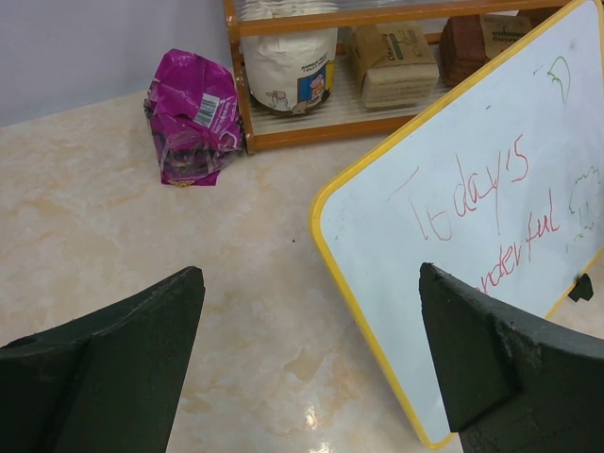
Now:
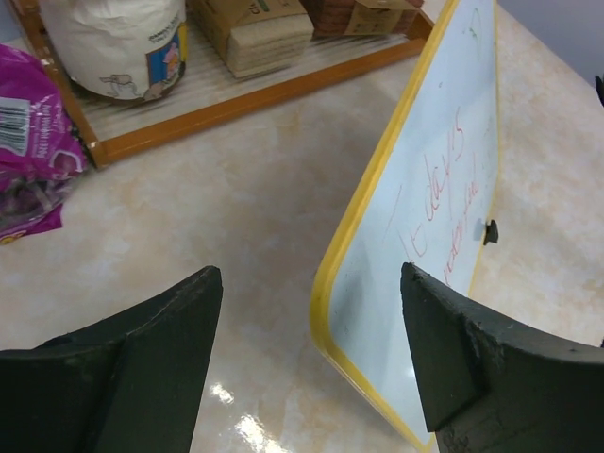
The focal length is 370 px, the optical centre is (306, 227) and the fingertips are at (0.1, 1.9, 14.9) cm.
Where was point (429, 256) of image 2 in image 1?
[456, 248]
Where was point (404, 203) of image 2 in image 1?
[420, 184]
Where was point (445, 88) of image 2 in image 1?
[497, 112]
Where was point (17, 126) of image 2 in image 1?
[209, 113]
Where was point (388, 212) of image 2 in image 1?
[397, 181]
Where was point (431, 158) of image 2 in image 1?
[468, 163]
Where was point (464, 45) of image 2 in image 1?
[535, 85]
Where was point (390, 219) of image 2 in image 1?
[399, 187]
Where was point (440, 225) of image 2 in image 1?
[477, 227]
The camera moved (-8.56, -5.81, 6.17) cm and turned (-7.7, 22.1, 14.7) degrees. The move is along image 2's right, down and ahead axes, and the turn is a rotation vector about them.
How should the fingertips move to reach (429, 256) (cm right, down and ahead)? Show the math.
Match in image 1: (456, 248)
Lens distortion: small
With the camera's turn undone = (456, 248) rotated by (7.7, -22.1, -14.7) degrees = (302, 180)
Shift in x = 302 − 429 = -127 px
Pixels from centre = 302 − 306 = -4 px
Depth = (focal length × move right − pixels from centre × move ahead) / shift = (370 × (-8.56) − (-4) × 6.17) / (-127) = (-3167.2 − (-24.68)) / (-127) = -3142.52 / (-127) = 24.7 cm
Right of the camera = (x − centre x) × depth / focal length = (429 − 306) × 24.7 / 370 = 8.2 cm
Down from the camera = (y − centre y) × depth / focal length = (256 − 227) × 24.7 / 370 = 1.9 cm
Offset = (right, down, depth) − fingertips = (8.2, 1.9, 24.7) − (0.1, 1.9, 14.9) = (8.1, 0.0, 9.8) cm
Between the fingers? no
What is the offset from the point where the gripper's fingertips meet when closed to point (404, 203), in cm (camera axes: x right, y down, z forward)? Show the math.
Match in image 1: (420, 184)
Lens distortion: small
With the camera's turn undone = (420, 184) rotated by (7.7, -22.1, -14.7) degrees = (255, 126)
Shift in x = 255 − 404 = -149 px
Pixels from centre = 255 − 306 = -51 px
Depth = (focal length × move right − pixels from centre × move ahead) / shift = (370 × (-8.56) − (-51) × 6.17) / (-149) = (-3167.2 − (-314.67)) / (-149) = -2852.53 / (-149) = 19.1 cm
Right of the camera = (x − centre x) × depth / focal length = (404 − 306) × 19.1 / 370 = 5.1 cm
Down from the camera = (y − centre y) × depth / focal length = (203 − 227) × 19.1 / 370 = -1.2 cm
Offset = (right, down, depth) − fingertips = (5.1, -1.2, 19.1) − (0.1, 1.9, 14.9) = (5.0, -3.1, 4.2) cm
Between the fingers? no
